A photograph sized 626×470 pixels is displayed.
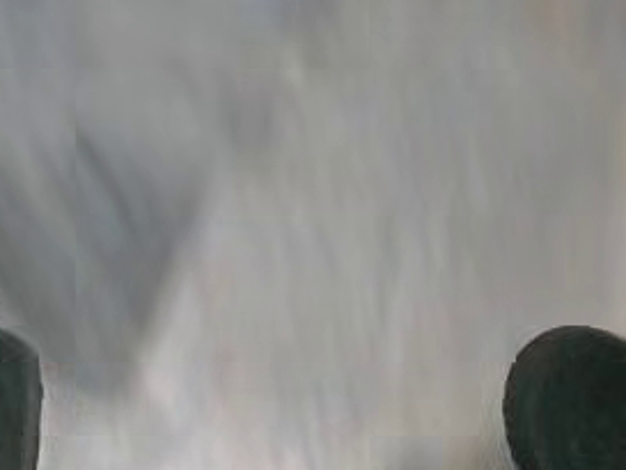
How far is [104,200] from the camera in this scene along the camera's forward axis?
26.38 inches

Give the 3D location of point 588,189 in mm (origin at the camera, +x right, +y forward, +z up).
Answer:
(194, 691, 32)

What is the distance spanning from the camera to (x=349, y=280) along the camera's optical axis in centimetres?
66.4

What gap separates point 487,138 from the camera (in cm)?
69.6

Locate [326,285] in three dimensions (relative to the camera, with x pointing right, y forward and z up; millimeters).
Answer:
(8, 662, -36)

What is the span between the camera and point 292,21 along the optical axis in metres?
0.718

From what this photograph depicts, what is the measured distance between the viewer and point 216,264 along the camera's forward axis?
2.170ft

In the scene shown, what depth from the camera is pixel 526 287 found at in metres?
0.671

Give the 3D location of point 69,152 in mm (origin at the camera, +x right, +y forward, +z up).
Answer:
(-180, 683, 61)

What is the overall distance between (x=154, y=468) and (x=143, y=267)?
143 millimetres

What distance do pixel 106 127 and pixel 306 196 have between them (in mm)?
157

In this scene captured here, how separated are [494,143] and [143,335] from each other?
0.288 metres

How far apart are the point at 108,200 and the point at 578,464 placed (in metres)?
0.611

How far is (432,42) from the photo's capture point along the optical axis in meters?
0.715

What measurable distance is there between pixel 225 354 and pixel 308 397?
65 millimetres

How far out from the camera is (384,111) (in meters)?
0.697

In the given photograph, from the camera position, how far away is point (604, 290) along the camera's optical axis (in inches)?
26.52

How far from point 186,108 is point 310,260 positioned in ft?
0.480
